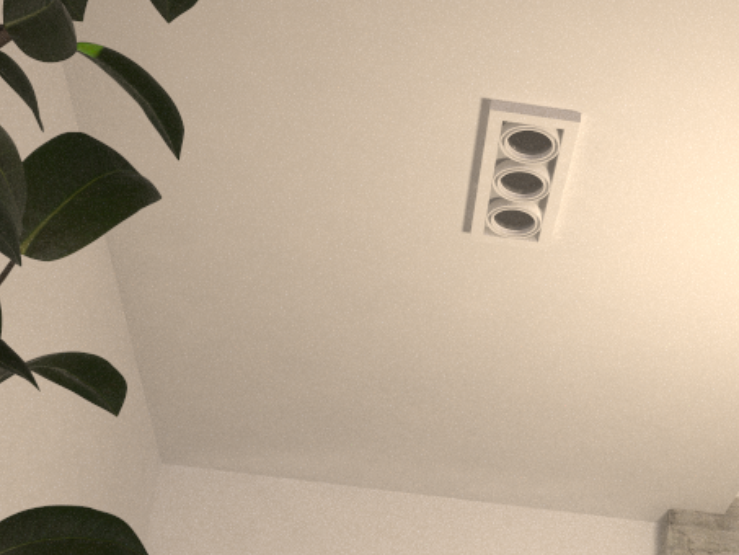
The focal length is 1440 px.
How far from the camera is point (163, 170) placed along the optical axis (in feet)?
15.1

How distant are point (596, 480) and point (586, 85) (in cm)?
253

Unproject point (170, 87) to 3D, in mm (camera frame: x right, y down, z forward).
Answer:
(-550, -523, 4245)

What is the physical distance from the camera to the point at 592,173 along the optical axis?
430 cm

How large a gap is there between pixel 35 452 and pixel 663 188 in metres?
2.00

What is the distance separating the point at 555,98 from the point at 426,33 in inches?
16.2

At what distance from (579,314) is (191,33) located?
1.68m

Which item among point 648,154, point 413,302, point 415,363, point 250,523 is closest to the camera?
point 648,154

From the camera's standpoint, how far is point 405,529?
632 centimetres

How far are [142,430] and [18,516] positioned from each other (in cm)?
433

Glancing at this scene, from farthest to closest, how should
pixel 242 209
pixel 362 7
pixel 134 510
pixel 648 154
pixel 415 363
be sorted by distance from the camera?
1. pixel 134 510
2. pixel 415 363
3. pixel 242 209
4. pixel 648 154
5. pixel 362 7

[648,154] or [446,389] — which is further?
[446,389]

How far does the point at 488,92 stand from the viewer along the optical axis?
13.3ft

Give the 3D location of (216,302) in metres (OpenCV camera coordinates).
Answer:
(-0.54, 0.09, 5.22)

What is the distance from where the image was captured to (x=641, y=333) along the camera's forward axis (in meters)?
5.01

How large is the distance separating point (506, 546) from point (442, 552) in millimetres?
285

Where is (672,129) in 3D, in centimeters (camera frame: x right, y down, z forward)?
(85, -41, 408)

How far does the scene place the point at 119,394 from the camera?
6.39 ft

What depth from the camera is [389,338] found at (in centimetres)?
527

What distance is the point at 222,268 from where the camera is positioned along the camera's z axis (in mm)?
5019

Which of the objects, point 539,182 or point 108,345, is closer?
point 539,182

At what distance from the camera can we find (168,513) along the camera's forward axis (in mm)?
6331

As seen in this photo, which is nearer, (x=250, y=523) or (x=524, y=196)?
(x=524, y=196)
